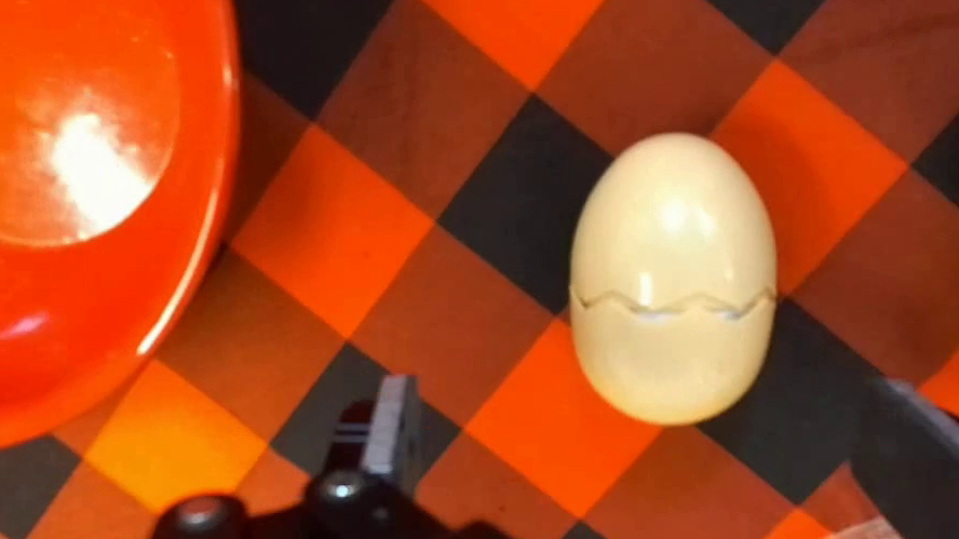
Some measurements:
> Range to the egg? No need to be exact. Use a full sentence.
In camera coordinates, the egg has a depth of 6 inches.
